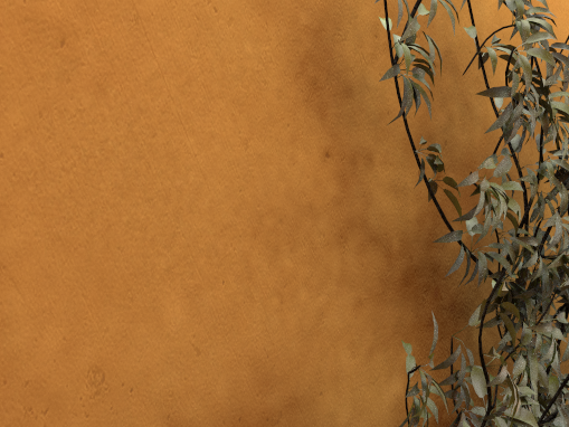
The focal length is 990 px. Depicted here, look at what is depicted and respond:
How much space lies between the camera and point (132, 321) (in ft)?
5.40

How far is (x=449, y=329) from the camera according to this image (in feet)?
7.59

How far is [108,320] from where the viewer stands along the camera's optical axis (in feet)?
5.29

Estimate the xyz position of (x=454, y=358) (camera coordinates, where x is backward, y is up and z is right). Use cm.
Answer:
(-182, -27, 32)

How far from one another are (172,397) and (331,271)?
0.45 metres

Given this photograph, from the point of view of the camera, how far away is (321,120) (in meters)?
1.97

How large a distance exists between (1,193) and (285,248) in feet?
1.96

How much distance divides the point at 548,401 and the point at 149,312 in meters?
0.99

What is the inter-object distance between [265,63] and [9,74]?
1.73ft

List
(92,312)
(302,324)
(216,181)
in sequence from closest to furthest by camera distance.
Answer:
1. (92,312)
2. (216,181)
3. (302,324)

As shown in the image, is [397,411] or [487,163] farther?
[397,411]

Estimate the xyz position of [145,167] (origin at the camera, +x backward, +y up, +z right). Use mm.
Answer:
(-1662, 76, -226)

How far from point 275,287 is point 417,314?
0.47 meters

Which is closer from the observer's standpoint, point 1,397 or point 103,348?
point 1,397

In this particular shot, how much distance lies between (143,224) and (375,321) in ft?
2.14

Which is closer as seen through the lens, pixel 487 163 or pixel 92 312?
pixel 92 312

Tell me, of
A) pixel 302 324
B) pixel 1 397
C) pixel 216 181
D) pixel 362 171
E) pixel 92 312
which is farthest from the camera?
pixel 362 171

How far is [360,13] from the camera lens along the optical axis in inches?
81.0

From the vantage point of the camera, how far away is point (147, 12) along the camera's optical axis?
1.66 meters

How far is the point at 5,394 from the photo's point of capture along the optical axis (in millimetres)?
1483

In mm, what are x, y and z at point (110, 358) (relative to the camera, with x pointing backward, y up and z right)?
(-1614, -232, -277)

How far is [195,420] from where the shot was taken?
5.73 ft

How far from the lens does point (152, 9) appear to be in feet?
5.47
